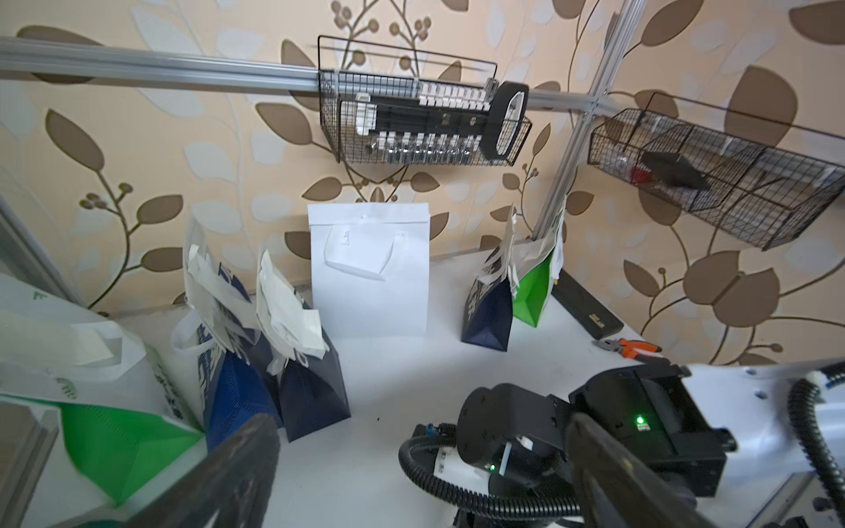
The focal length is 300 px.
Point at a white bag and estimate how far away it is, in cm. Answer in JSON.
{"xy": [368, 239], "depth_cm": 56.5}
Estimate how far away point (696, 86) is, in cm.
62.2
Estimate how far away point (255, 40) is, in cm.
46.1
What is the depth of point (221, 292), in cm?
39.4
